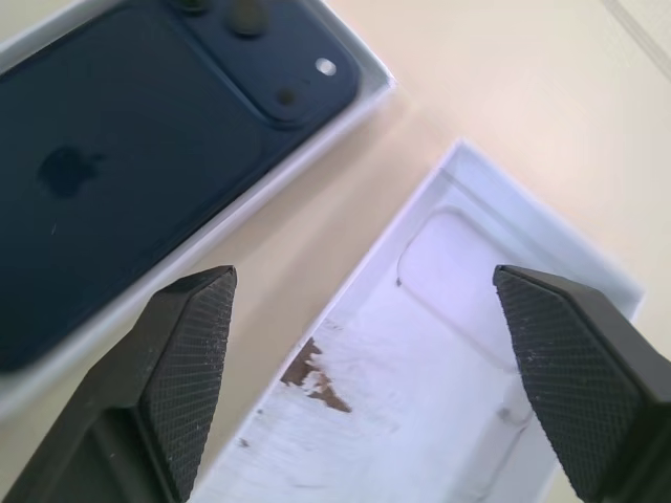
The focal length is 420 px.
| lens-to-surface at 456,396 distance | 18.1 cm |
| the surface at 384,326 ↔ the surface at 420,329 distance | 1.7 cm |
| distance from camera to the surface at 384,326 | 17.9 cm |
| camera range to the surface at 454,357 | 18.4 cm |
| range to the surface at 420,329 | 18.3 cm |
